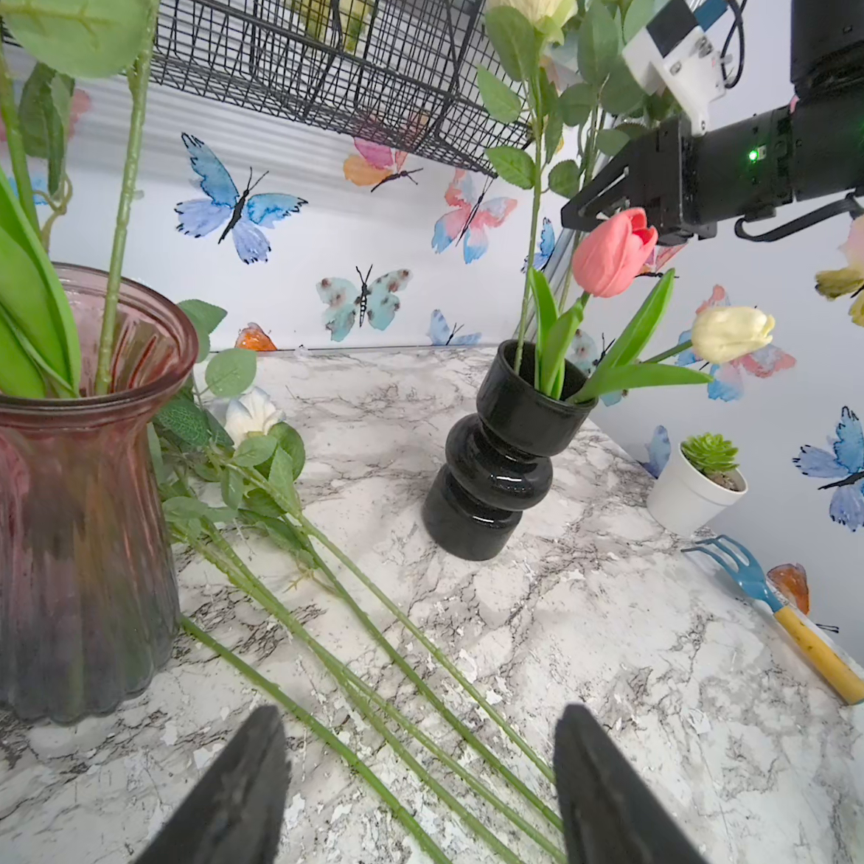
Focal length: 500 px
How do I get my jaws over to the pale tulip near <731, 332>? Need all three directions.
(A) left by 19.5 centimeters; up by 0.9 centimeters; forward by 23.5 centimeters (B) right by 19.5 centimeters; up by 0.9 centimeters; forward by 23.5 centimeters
B
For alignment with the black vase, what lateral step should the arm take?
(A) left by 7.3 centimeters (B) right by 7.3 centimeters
B
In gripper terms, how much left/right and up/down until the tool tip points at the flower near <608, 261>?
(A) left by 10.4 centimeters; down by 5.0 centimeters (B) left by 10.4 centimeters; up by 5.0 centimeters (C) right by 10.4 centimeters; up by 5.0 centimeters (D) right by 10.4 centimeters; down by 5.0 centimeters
C
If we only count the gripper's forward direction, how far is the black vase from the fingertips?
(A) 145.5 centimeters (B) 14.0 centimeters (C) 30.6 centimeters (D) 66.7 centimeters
C
